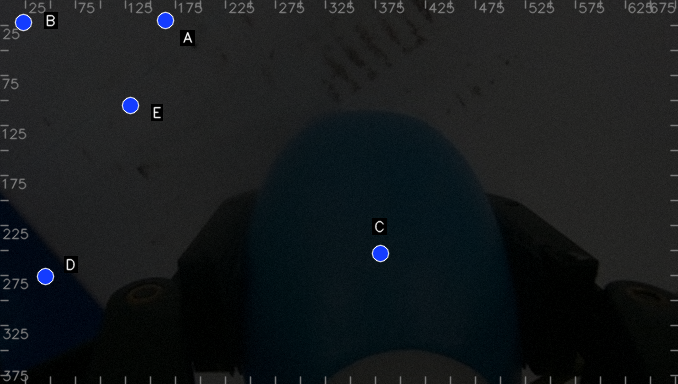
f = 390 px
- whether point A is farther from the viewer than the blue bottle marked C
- Yes.
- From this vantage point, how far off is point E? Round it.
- 21 centimetres.
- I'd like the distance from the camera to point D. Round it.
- 21 centimetres.
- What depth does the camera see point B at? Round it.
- 20 centimetres.
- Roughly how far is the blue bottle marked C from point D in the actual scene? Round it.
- 22 centimetres.
